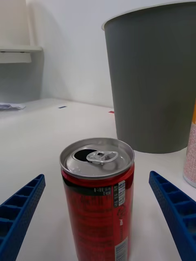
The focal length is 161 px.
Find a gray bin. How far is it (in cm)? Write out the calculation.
Position in the image: (153, 82)
Endpoints: (148, 6), (148, 153)
Size in pixels = 153 - 6 = 147 px
Actual size ≈ 22.7 cm
Distance = focal length · actual size / size in pixels = 161 · 22.7 / 147 = 24.9 cm
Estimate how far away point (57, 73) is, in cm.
81.1
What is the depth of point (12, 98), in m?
1.24
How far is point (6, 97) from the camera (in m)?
1.31
